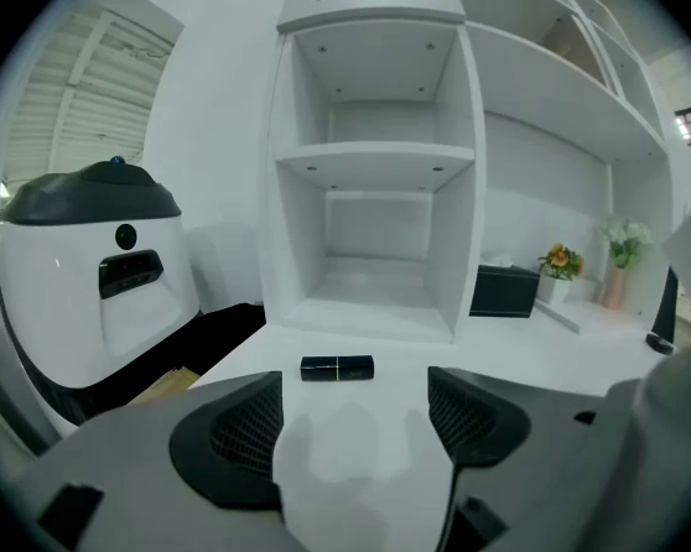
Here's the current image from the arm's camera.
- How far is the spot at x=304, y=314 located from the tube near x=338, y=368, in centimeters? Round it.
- About 14 cm, straight-line.
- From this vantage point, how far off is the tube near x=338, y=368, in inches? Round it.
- 7 in, roughly.
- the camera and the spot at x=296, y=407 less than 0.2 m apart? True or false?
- true
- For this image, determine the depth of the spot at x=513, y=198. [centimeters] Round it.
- The depth is 35 cm.
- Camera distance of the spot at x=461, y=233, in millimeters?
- It's roughly 226 mm from the lens.
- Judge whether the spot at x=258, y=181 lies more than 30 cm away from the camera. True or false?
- false
